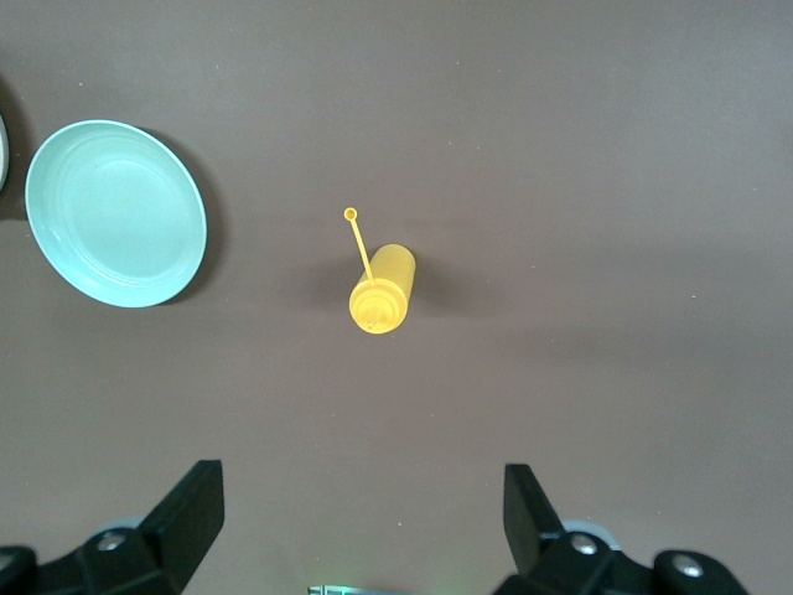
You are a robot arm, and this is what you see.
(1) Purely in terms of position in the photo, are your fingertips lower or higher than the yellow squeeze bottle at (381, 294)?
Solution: Lower.
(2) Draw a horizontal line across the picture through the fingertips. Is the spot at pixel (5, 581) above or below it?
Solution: Below.
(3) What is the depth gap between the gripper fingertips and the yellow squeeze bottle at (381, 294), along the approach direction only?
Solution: Approximately 0.219 metres.
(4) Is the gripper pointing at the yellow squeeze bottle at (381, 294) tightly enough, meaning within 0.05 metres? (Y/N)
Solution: Y
